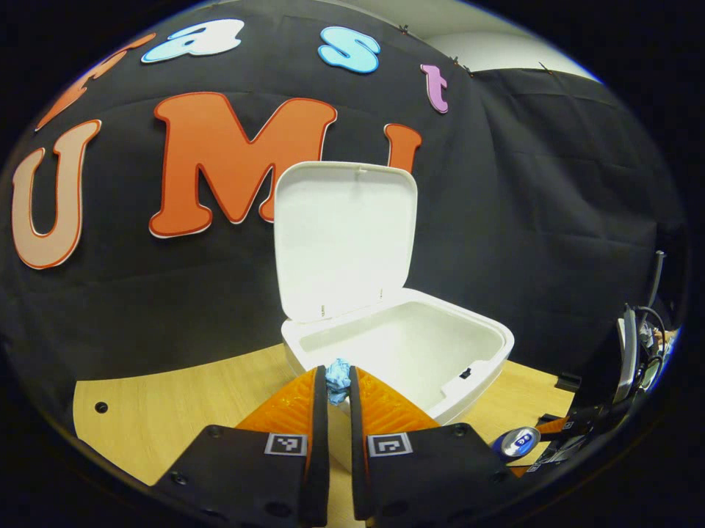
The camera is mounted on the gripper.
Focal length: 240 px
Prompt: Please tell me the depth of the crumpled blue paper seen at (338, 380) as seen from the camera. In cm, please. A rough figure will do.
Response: 13 centimetres.

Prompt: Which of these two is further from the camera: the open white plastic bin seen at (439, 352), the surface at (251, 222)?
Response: The surface at (251, 222).

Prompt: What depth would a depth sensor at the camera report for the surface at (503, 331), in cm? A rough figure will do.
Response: 22 centimetres.

